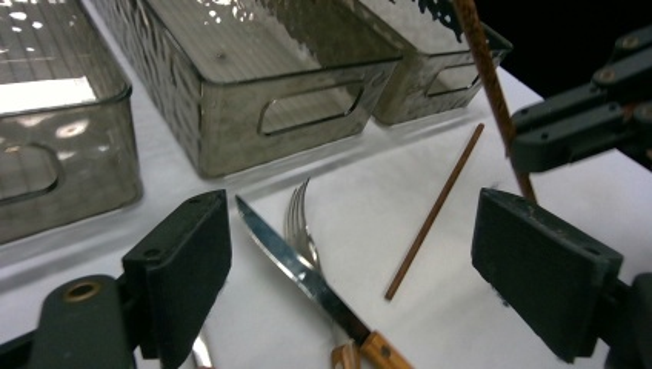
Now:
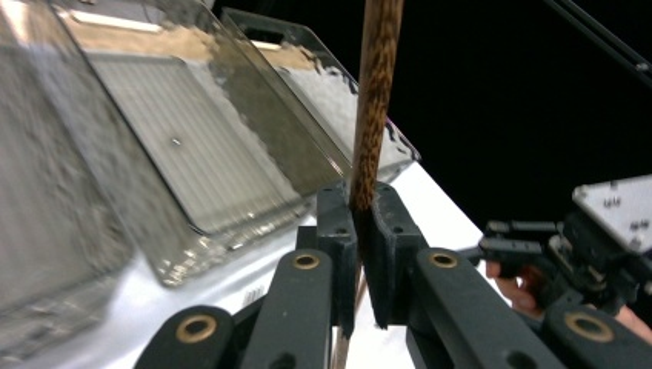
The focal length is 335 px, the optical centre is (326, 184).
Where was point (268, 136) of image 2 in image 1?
[317, 40]
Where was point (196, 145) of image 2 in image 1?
[242, 59]
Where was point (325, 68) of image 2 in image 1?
out of view
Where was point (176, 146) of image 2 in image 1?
[221, 61]
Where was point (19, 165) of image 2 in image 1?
[71, 74]
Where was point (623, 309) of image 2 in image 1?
out of view
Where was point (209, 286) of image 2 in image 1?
[251, 182]
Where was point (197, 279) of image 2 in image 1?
[238, 174]
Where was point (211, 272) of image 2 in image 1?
[254, 169]
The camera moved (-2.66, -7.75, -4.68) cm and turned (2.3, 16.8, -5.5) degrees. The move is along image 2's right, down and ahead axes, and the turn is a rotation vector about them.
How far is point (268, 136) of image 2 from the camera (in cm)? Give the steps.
In image 1: (317, 40)
Lens distortion: small
Without the rotation = (317, 40) rotated by (-2.3, -16.8, 5.5) degrees = (230, 44)
Shift in y = 44 − 136 = -92 px
Pixels from centre = 44 − 184 = -140 px
Depth = (focal length × move down − pixels from centre × move ahead) / shift = (335 × (-7.75) − (-140) × (-4.68)) / (-92) = (-2596.25 − 655.2) / (-92) = -3251.45 / (-92) = 35.3 cm
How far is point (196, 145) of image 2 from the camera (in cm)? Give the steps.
In image 1: (242, 59)
Lens distortion: small
Without the rotation = (242, 59) rotated by (-2.3, -16.8, 5.5) degrees = (142, 47)
Shift in y = 47 − 145 = -98 px
Pixels from centre = 47 − 184 = -137 px
Depth = (focal length × move down − pixels from centre × move ahead) / shift = (335 × (-7.75) − (-137) × (-4.68)) / (-98) = (-2596.25 − 641.16) / (-98) = -3237.41 / (-98) = 33.0 cm
